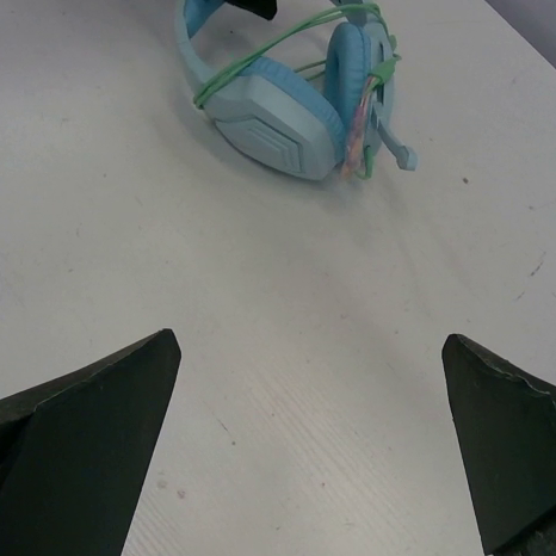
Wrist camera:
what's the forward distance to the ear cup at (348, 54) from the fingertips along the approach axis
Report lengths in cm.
Still 30.6 cm.
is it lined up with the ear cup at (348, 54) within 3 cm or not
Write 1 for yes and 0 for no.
0
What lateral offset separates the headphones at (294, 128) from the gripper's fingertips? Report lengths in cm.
2.2 cm left or so.
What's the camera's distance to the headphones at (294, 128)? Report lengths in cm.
Close to 35.2 cm.
